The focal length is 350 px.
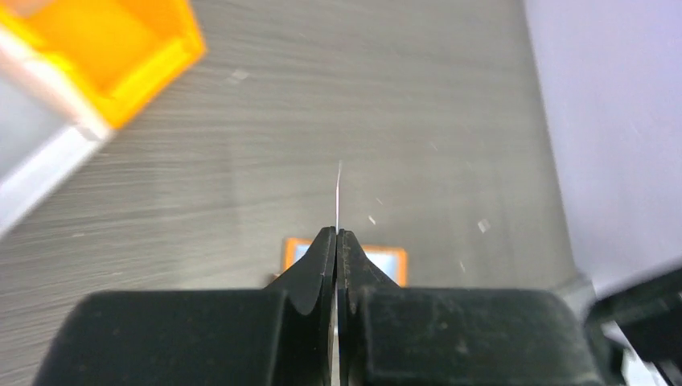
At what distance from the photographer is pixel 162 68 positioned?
0.31 meters

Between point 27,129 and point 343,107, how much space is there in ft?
1.06

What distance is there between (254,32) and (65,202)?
26.7 cm

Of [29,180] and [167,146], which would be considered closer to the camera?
[29,180]

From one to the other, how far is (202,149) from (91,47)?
0.428 feet

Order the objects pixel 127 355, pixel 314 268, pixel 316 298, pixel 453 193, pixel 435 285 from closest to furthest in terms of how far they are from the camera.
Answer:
pixel 127 355
pixel 316 298
pixel 314 268
pixel 435 285
pixel 453 193

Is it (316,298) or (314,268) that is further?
(314,268)

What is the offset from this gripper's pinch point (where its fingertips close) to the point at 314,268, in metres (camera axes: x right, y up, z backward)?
(-0.004, -0.003, 0.051)

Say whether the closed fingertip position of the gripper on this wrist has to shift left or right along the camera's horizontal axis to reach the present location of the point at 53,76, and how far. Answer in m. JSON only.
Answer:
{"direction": "left", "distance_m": 0.197}

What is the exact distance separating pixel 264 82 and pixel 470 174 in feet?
1.22

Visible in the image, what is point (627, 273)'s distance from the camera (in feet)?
2.25

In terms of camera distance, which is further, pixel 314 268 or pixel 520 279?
pixel 520 279

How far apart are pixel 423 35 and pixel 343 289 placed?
587 mm

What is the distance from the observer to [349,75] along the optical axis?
479 millimetres

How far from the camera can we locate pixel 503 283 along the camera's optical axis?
0.59 m

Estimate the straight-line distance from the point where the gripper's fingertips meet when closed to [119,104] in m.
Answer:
0.25

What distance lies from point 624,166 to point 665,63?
0.19 meters

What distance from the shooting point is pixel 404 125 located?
0.52m

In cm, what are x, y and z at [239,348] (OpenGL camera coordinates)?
(-0.9, -1.4, -3.1)

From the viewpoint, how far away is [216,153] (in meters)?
0.37

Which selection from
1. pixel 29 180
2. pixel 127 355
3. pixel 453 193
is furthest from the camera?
pixel 453 193

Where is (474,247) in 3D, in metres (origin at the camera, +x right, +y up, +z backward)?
(0.217, -0.087, -0.564)

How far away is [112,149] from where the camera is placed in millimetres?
317

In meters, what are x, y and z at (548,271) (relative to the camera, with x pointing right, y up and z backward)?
(0.406, -0.151, -0.674)

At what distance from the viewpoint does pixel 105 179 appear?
311 mm

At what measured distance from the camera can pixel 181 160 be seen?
0.35 meters

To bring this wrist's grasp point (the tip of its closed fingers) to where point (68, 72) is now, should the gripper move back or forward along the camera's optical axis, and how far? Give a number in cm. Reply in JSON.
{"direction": "forward", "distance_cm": 9.5}
